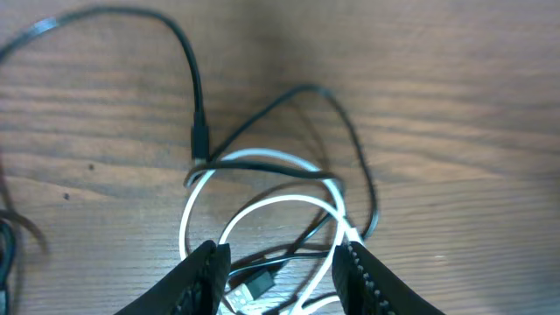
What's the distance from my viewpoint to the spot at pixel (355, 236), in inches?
7.4

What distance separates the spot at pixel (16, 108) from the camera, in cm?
17.1

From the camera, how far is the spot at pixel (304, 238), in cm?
18.6

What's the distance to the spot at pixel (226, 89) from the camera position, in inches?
7.4

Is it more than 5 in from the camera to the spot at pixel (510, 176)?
Yes

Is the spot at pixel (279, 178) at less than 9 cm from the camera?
No

